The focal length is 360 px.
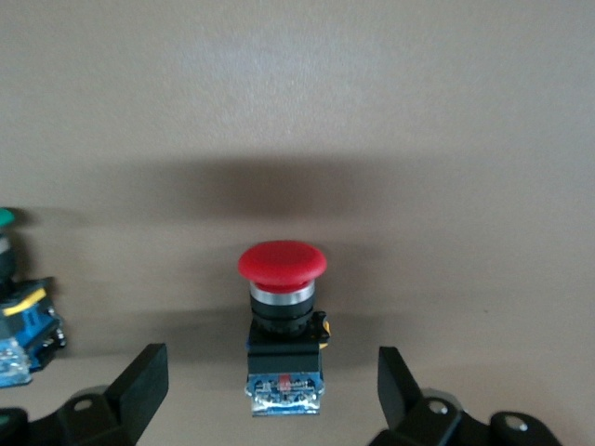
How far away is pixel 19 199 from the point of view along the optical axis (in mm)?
167

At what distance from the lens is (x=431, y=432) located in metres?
0.094

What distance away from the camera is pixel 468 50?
0.156 metres

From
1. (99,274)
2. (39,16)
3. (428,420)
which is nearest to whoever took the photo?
(428,420)

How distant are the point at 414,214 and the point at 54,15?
179 millimetres

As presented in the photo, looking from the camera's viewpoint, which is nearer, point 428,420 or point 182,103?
point 428,420

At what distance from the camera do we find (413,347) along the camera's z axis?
19.3 centimetres

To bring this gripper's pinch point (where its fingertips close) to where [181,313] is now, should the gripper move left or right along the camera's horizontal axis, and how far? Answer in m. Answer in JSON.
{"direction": "left", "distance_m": 0.050}

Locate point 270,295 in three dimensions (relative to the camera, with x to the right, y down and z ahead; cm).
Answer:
(-1.3, 3.1, 15.4)

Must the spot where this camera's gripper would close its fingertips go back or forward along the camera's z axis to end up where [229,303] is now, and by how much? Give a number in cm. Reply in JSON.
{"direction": "forward", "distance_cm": 2.0}

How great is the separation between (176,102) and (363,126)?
0.084m

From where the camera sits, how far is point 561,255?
18.2 cm

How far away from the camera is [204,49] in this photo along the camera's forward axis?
153 mm

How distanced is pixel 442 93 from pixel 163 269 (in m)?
0.156

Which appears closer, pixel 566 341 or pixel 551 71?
pixel 551 71

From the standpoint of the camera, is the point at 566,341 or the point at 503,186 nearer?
the point at 503,186

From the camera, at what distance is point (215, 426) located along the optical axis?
20.3cm

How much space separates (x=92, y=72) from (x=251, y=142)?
74mm

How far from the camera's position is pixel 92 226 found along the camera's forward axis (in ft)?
0.561

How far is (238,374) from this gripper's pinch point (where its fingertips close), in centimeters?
4.4

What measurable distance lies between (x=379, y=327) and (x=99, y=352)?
0.149m

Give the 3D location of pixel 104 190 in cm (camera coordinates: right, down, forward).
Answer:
(-9.1, -1.6, 16.7)

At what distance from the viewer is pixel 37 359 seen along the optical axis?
16.9 cm

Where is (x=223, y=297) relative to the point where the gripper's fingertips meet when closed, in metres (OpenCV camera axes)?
(-0.028, -0.022, 0.019)

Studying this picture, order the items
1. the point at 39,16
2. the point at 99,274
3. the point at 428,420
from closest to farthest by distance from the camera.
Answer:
1. the point at 428,420
2. the point at 39,16
3. the point at 99,274

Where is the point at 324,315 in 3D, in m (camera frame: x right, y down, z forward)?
(0.013, 0.046, 0.183)

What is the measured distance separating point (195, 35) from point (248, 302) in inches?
4.95
